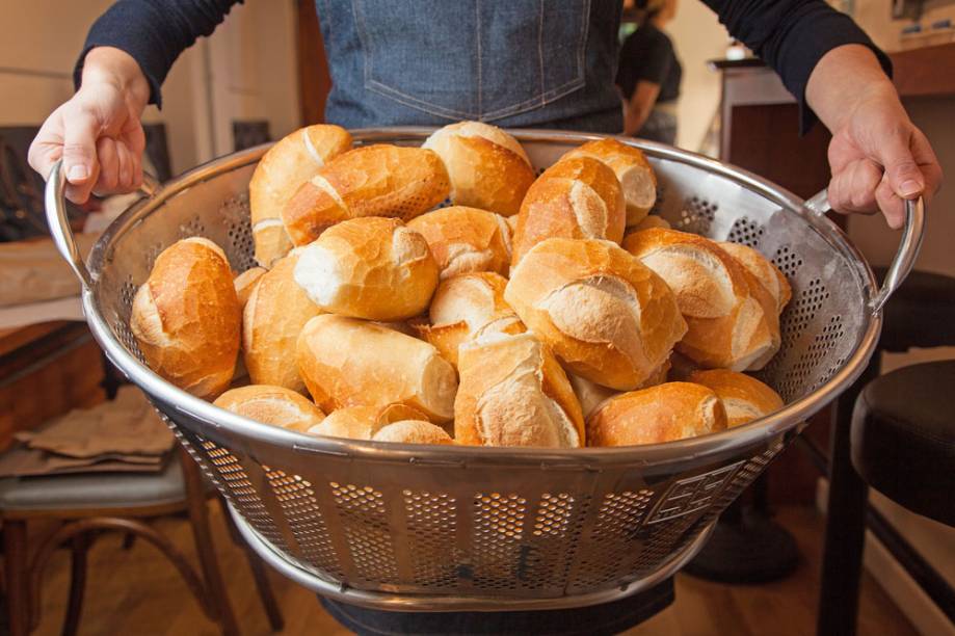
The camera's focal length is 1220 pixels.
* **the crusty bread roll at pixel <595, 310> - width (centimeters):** 7.7
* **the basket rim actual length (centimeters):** 41.1
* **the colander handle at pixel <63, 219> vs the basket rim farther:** colander handle
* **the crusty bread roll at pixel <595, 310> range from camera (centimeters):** 73.4
